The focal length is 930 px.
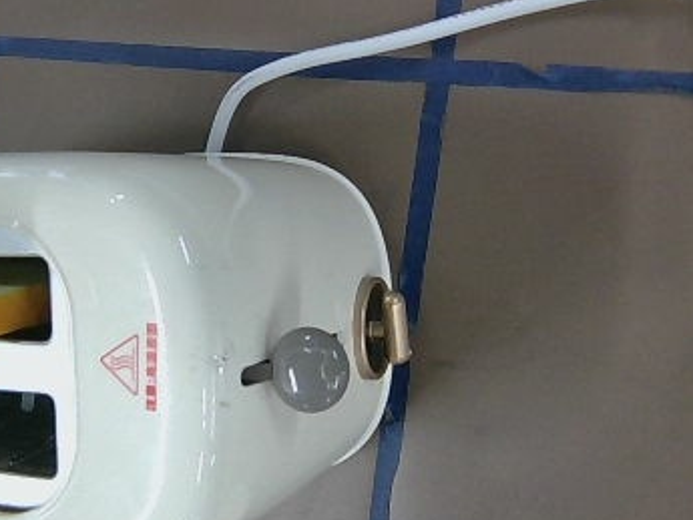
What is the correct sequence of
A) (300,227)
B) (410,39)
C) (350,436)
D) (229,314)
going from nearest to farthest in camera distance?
(229,314) < (300,227) < (350,436) < (410,39)

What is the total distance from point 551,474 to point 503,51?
0.555 feet

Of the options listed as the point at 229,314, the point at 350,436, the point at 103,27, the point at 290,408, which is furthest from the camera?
the point at 103,27

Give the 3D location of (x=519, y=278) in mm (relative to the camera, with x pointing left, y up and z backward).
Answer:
(-68, -7, -379)

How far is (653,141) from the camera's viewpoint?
1.179 feet

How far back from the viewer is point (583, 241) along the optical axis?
37.0cm

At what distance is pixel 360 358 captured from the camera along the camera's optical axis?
340 millimetres

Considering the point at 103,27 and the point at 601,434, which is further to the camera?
the point at 103,27

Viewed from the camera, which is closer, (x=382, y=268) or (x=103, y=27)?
(x=382, y=268)

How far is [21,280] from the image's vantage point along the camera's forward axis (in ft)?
0.97

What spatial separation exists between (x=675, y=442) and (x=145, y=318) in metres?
0.22

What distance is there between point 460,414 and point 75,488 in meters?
0.18

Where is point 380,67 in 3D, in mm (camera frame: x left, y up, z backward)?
(-14, 81, -392)

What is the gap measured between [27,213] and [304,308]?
9.2 cm

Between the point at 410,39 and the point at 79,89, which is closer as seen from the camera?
the point at 410,39

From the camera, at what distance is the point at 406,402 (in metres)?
0.40

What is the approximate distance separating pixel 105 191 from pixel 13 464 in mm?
97

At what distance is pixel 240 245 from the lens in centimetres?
26.7

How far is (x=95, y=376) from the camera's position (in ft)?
0.85

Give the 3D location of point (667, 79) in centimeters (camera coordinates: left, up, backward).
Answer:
(-11.7, 6.6, -35.6)

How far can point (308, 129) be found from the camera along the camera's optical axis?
1.328 feet

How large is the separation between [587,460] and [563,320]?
2.20 inches

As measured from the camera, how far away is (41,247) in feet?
0.86
